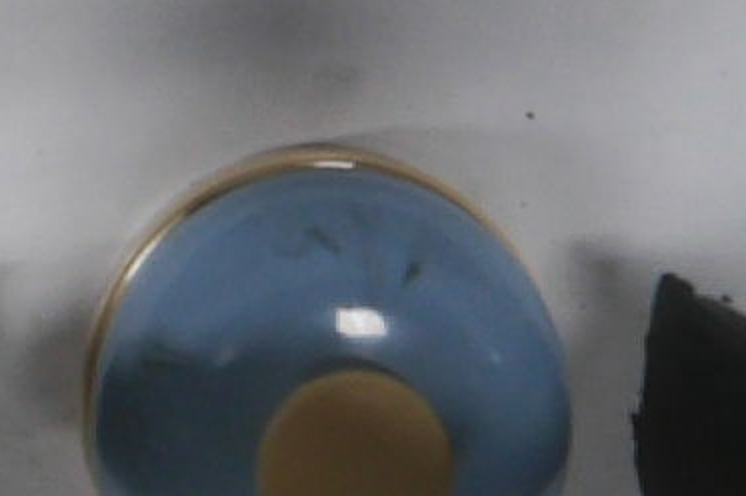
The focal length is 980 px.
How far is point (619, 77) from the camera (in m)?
0.148
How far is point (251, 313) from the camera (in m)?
0.108
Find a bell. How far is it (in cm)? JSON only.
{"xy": [331, 407], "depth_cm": 10.1}
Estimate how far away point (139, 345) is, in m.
0.112
